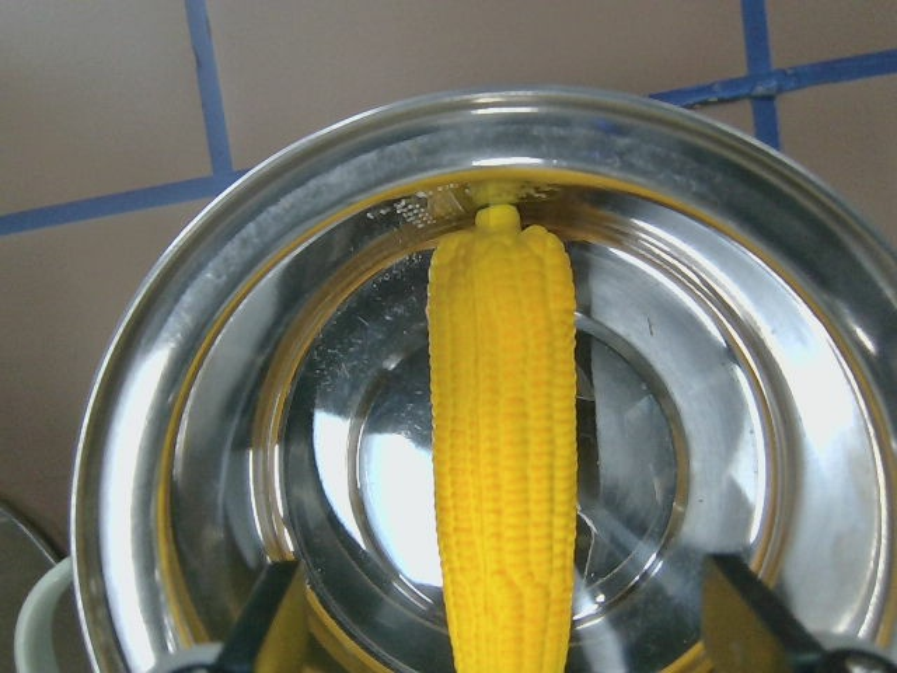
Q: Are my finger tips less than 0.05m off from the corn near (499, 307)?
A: no
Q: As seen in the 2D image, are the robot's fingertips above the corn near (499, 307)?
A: no
